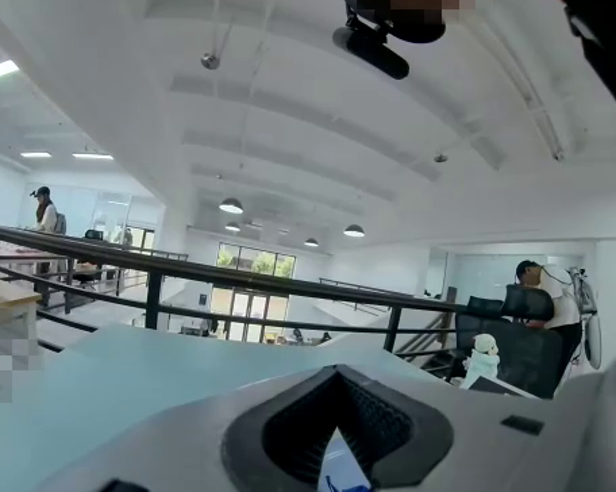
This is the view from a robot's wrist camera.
Q: Camera distance of point (172, 184) (meters)? No need to be exact.
A: About 4.3 m.
Q: Camera distance of point (292, 83) (meters)? No need to be exact.
A: About 2.6 m.
Q: Camera distance of point (408, 292) (meters)? No need to be exact.
A: About 4.7 m.
Q: Camera distance of point (114, 192) (meters)? No need to be exact.
A: About 3.9 m.
